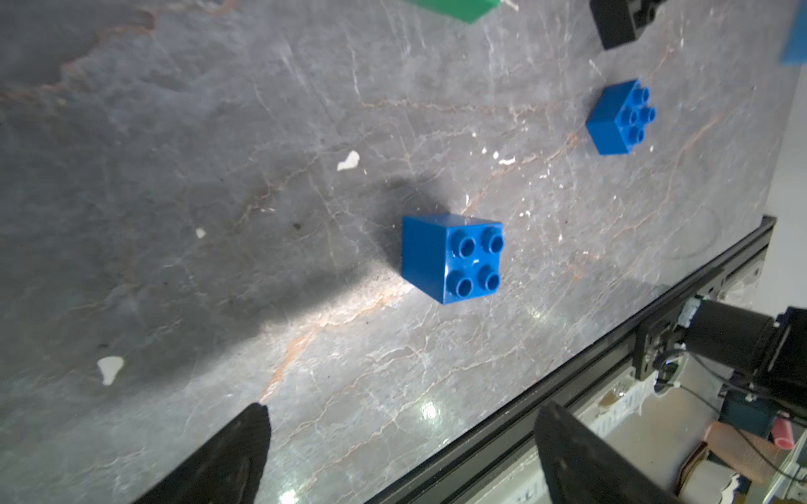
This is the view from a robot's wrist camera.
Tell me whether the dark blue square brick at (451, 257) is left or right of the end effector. Looks like right.
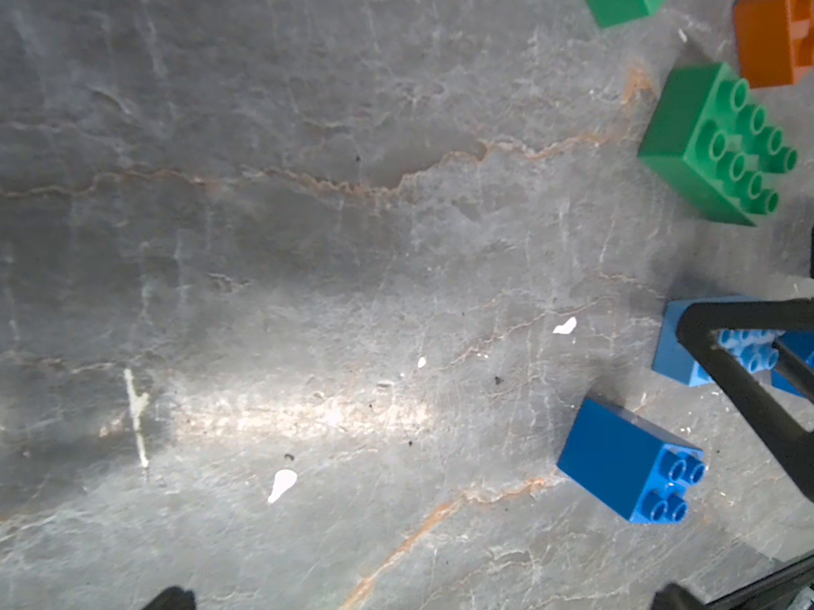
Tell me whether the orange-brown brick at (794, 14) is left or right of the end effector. Looks like right.
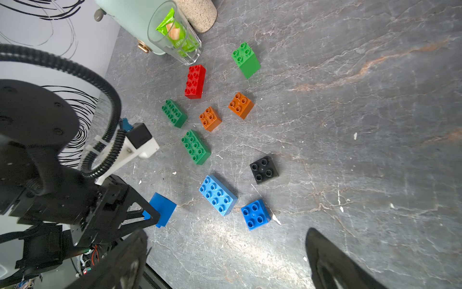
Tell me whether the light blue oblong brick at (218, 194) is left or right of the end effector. Looks like left.
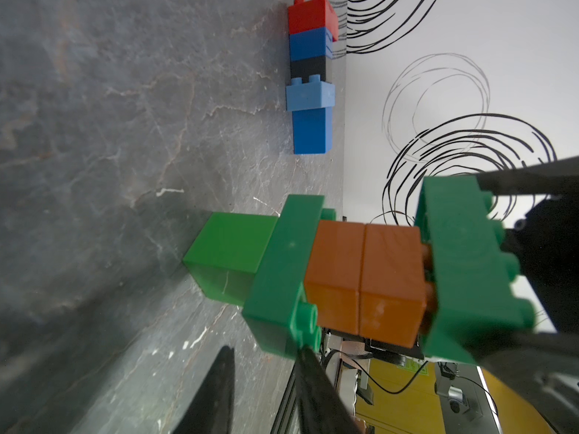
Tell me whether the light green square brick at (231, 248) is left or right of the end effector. Looks like left.
